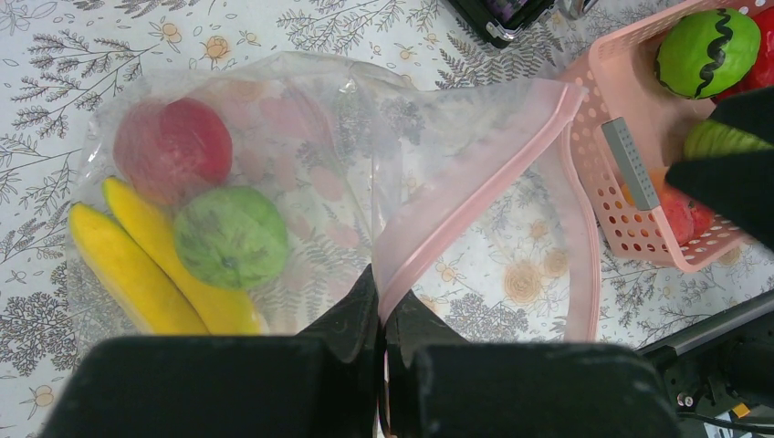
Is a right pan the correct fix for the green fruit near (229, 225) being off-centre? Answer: no
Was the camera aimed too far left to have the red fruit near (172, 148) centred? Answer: no
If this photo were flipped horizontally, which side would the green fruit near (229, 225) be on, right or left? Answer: right
